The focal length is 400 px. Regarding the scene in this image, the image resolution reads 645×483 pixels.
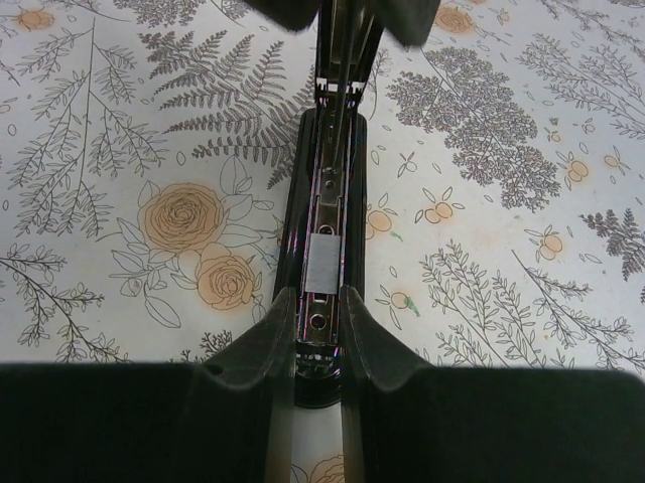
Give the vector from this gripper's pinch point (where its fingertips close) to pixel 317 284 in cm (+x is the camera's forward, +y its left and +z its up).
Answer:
(0.8, 0.1, 0.4)

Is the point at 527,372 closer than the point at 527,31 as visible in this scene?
Yes

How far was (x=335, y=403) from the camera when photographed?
0.526ft

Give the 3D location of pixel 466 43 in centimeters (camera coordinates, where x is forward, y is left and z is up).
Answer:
(27.5, -10.0, 14.2)

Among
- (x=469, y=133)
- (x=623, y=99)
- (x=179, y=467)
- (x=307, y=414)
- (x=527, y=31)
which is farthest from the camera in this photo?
(x=527, y=31)

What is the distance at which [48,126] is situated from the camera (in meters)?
0.21

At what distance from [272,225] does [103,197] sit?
85 millimetres

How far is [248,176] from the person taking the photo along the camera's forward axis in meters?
0.21

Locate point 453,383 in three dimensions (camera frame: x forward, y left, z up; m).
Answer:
(0.033, -0.011, -0.011)

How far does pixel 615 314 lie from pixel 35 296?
0.893 ft

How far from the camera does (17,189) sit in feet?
0.63

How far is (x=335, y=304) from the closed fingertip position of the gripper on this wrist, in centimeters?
0.9

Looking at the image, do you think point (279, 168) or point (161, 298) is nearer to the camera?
point (161, 298)

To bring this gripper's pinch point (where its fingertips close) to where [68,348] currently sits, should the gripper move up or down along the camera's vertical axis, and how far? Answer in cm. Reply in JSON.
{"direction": "down", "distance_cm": 2.4}

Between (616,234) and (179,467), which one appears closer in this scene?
(179,467)

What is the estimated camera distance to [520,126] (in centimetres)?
24.5

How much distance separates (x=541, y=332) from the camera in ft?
0.61

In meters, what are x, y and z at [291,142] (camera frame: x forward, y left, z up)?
(0.221, 0.017, 0.058)

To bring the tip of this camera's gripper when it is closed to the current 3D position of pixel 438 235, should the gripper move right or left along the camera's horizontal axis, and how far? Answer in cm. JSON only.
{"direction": "right", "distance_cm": 6.1}

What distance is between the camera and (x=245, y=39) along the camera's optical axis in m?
0.25

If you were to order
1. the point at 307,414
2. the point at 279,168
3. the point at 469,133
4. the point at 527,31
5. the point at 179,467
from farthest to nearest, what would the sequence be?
the point at 527,31
the point at 469,133
the point at 279,168
the point at 307,414
the point at 179,467

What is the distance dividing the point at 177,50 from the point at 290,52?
7.0 cm

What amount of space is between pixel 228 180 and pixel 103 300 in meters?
0.08

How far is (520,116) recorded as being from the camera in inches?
9.79

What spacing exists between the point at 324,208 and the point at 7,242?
0.481ft

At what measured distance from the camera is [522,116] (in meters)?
0.25

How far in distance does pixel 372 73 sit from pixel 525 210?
12.6 cm
